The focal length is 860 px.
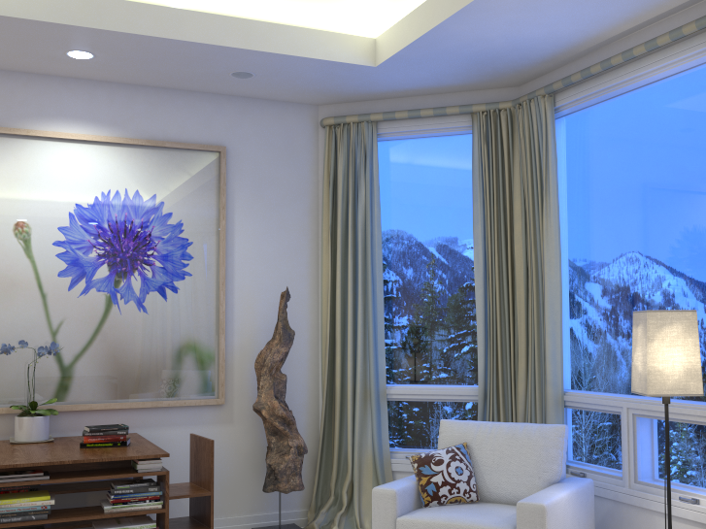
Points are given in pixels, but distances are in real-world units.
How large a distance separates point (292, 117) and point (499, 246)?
1.46 m

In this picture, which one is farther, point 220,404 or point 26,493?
point 220,404

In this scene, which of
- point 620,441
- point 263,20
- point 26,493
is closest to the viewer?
point 26,493

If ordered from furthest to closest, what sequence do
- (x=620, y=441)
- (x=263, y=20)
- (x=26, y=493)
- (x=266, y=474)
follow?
1. (x=266, y=474)
2. (x=263, y=20)
3. (x=620, y=441)
4. (x=26, y=493)

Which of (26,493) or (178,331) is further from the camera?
(178,331)

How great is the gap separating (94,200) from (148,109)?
0.59 m

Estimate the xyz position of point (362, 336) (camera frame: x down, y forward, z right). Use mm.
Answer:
(414, 4943, 57)

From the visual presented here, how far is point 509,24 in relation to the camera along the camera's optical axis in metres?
3.84

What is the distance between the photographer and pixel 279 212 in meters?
5.08

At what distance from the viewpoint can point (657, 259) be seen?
3.86 metres

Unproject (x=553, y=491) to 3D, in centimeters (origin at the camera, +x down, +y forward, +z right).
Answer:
(95, 357, 84)

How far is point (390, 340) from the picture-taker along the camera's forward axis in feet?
16.5

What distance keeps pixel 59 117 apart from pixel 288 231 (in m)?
1.39

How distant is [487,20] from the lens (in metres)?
3.79

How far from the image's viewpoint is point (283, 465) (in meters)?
4.65

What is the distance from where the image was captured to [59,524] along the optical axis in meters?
4.33

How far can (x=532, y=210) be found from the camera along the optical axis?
4.56 m

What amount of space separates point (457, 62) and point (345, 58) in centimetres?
57

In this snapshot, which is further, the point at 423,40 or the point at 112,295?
the point at 112,295

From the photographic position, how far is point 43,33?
13.1 ft

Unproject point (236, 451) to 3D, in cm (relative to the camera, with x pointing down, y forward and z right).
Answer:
(106, 487, -66)

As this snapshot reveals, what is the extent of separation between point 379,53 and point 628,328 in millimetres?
1859

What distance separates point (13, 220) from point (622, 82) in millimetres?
3123
